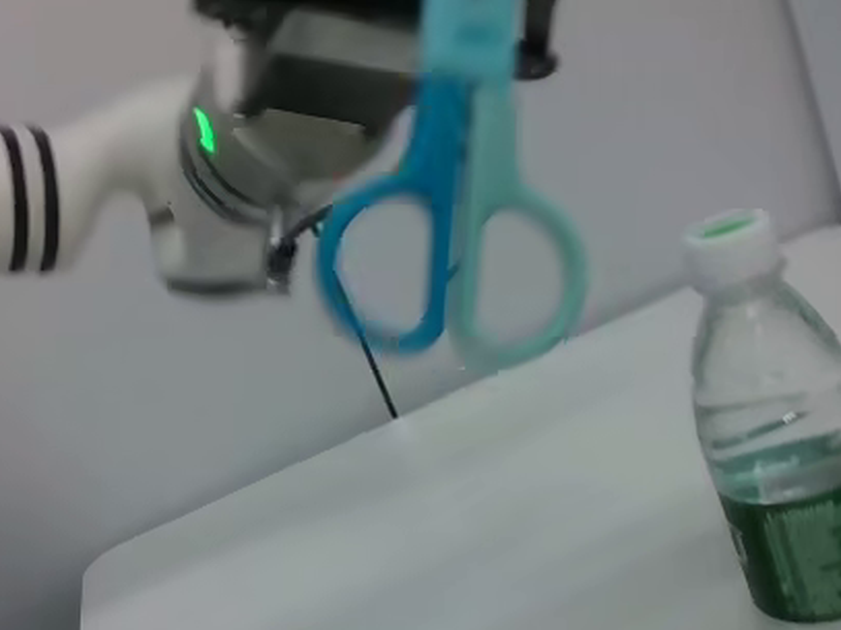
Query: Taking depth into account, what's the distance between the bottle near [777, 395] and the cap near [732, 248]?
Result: 0.055 m.
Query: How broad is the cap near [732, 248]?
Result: 0.029 m.
